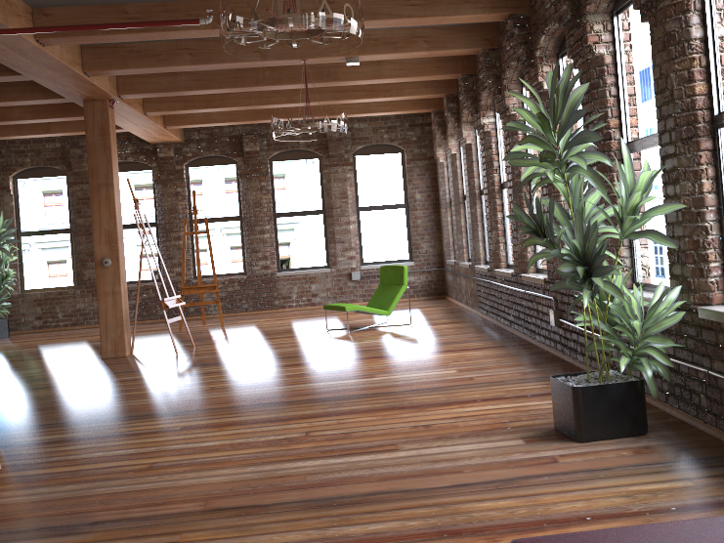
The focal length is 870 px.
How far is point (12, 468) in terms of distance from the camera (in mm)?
5353

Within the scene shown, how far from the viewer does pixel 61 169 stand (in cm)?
1515

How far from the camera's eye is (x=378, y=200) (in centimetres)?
1560

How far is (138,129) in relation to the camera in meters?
13.1

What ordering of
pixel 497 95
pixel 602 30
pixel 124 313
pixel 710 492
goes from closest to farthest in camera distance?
pixel 710 492
pixel 602 30
pixel 497 95
pixel 124 313

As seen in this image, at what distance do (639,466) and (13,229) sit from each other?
42.0 ft

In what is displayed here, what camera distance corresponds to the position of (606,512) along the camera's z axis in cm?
360

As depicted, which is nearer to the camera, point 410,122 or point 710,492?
point 710,492

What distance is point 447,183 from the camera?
588 inches

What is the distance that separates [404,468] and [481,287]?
7.30 meters

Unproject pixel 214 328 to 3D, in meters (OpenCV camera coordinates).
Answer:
(-2.21, 0.85, 13.23)

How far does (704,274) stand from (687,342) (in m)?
0.43

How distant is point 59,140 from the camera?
1514 centimetres

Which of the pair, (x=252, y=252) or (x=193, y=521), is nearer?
(x=193, y=521)

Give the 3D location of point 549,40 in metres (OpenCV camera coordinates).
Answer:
(1.63, -2.01, 7.36)

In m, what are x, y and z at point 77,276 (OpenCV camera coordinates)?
(-4.92, 0.08, 15.32)

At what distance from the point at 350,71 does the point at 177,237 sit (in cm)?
599

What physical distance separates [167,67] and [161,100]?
2940 millimetres

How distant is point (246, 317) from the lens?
48.1 ft

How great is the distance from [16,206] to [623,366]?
13.1 meters

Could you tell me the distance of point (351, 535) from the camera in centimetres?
362

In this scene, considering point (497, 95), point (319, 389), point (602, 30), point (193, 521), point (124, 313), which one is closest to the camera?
point (193, 521)

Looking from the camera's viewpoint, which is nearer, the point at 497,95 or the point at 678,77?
the point at 678,77
